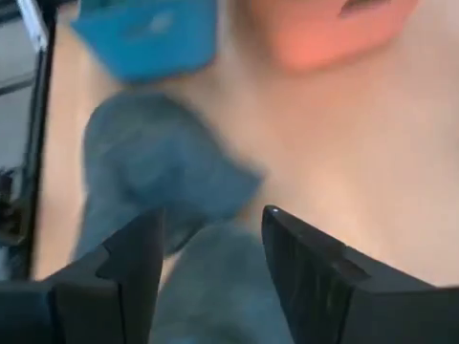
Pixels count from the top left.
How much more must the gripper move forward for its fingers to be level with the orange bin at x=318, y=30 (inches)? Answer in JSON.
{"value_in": 9.8}
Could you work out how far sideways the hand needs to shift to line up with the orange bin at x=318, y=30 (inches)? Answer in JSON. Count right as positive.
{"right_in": 4.8}
